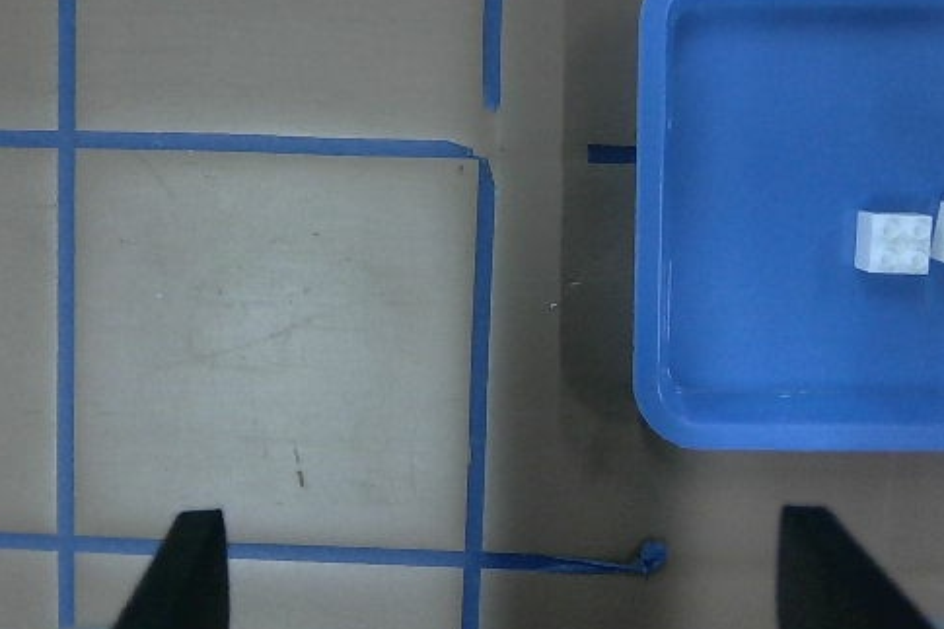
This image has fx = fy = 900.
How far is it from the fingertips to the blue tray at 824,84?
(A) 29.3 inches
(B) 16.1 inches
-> B
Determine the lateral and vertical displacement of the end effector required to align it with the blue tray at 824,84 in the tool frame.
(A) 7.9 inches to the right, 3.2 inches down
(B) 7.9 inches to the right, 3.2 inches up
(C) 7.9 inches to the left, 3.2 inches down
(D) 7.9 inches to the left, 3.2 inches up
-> B
